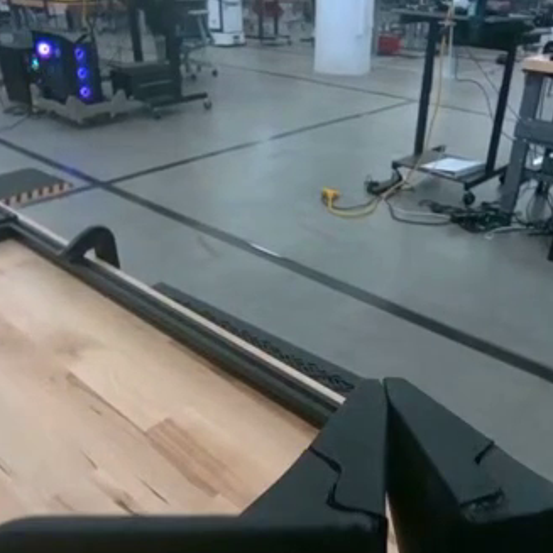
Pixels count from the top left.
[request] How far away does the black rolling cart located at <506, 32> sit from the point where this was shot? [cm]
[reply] approx. 279.2 centimetres
